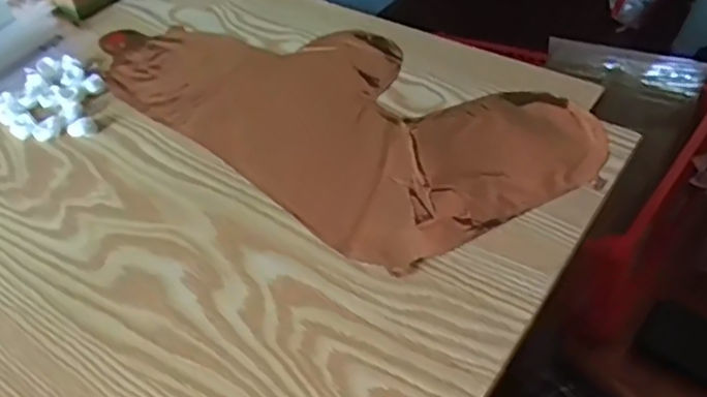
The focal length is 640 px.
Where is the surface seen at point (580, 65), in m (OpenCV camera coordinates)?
(0.332, -0.195, 0.931)

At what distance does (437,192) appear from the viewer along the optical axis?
443 millimetres

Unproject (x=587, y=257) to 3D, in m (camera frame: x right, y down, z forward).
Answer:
(0.276, 0.070, 0.750)

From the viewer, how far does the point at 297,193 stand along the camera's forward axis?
1.485ft

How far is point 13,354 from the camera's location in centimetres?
37.8

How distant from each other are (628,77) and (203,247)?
68.1 centimetres

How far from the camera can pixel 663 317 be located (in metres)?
0.737

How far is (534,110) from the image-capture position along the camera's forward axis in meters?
0.503

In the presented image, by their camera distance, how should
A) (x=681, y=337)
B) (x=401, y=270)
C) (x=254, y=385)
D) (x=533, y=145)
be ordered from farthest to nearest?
(x=681, y=337), (x=533, y=145), (x=401, y=270), (x=254, y=385)

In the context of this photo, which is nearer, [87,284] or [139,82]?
[87,284]

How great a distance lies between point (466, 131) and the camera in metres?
0.490

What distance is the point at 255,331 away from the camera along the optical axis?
1.228 ft

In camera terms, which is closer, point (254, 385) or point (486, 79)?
point (254, 385)

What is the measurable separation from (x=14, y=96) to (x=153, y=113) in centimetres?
12.5

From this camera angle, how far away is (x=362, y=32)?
593mm

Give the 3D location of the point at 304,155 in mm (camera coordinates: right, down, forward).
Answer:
(-37, -32, 478)

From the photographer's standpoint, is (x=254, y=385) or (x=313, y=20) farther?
(x=313, y=20)

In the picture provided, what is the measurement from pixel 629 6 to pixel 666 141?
1553 millimetres

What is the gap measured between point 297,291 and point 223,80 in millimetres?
244

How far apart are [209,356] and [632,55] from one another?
76.3 centimetres

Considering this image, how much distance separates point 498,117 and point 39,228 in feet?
1.150

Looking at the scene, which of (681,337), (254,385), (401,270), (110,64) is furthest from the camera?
(681,337)

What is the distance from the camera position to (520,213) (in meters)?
0.423
